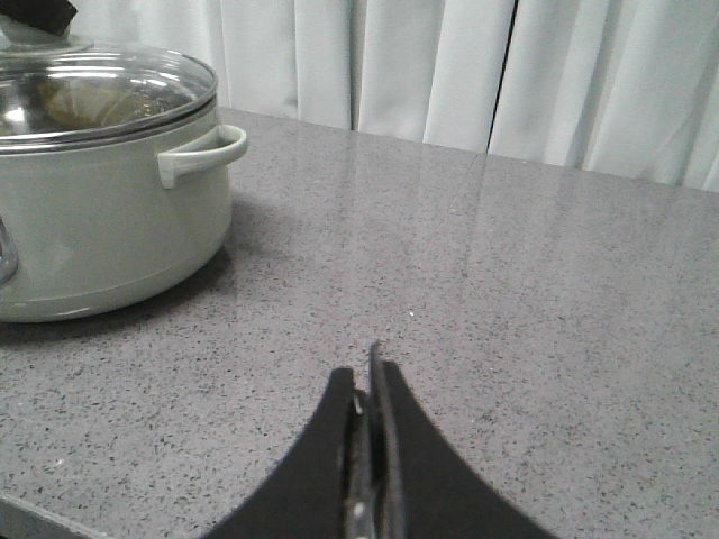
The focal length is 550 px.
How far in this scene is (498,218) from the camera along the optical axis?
0.59m

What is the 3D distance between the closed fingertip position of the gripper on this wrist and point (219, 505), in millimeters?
201

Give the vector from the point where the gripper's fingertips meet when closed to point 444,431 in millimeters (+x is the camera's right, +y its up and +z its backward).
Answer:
(49, -72, -213)

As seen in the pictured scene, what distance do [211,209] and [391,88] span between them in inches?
17.06

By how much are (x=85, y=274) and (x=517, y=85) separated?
563 mm

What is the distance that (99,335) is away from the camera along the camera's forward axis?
1.262 feet

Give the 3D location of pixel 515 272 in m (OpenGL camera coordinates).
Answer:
(0.142, -0.014, -0.494)

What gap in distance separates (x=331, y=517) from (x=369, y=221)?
503mm

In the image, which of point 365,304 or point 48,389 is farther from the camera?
point 365,304

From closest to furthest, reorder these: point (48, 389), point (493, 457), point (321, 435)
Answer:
point (321, 435)
point (493, 457)
point (48, 389)

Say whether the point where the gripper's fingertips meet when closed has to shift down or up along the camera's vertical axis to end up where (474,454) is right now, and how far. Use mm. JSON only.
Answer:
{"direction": "down", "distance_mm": 81}

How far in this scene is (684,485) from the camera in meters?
0.31

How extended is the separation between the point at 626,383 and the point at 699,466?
6.8 centimetres

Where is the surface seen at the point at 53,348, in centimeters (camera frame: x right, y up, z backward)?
(-20.0, -6.1, -37.0)

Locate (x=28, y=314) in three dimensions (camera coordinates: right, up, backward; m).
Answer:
(-0.214, -0.038, -0.365)

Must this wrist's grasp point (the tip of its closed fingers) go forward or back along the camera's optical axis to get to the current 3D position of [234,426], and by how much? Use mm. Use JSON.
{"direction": "forward", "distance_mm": 207}

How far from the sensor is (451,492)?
0.230ft

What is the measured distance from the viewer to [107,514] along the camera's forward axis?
0.891 ft

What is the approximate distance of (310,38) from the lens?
2.504 feet

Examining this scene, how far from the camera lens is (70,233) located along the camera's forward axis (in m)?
0.34

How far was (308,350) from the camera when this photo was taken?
0.38 m

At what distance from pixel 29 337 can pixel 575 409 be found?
36.3cm

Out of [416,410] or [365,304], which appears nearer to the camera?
[416,410]

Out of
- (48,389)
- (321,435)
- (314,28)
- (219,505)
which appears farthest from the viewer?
(314,28)

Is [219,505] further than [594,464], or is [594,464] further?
[594,464]

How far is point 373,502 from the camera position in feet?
0.33

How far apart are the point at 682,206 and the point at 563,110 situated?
0.595 feet
